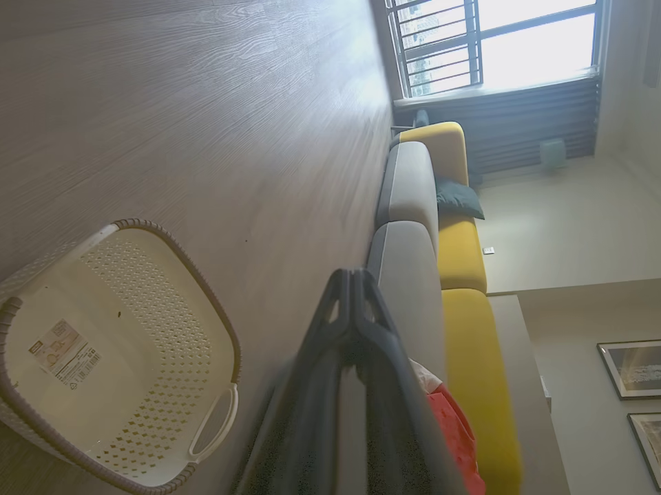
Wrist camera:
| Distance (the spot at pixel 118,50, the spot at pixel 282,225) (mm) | 560 |
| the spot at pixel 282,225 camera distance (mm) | 1017 |
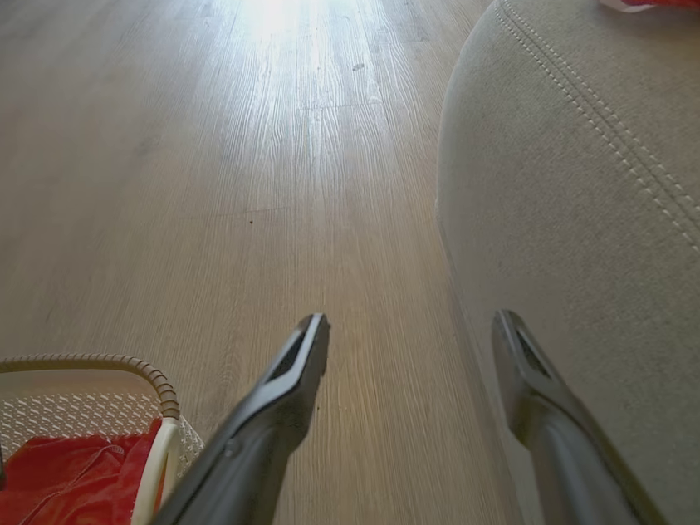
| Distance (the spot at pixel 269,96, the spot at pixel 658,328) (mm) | 893 |
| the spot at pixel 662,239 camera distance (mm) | 146 |
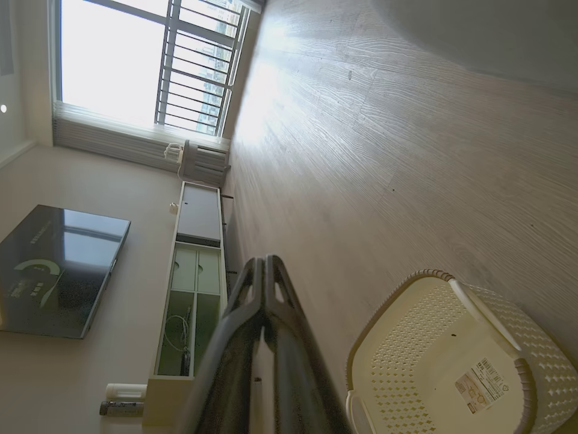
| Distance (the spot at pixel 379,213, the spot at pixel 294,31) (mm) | 1513 |
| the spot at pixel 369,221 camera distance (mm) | 828 |
